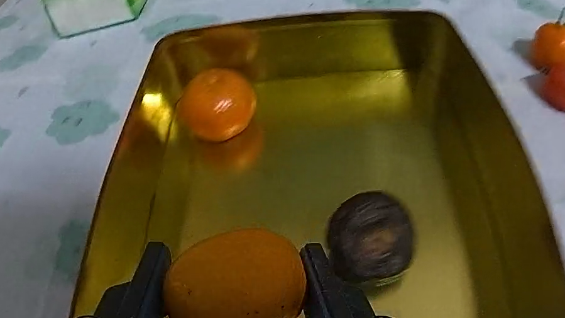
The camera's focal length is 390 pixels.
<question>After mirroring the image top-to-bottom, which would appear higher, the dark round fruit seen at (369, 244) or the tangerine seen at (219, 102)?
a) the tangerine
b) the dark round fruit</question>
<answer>b</answer>
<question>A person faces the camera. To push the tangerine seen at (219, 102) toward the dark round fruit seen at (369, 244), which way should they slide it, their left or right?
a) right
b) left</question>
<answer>b</answer>
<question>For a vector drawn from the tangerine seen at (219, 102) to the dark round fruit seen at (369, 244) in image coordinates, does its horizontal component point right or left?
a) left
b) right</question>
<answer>b</answer>
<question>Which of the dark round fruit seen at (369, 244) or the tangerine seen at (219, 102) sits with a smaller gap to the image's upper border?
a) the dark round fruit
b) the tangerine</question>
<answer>b</answer>
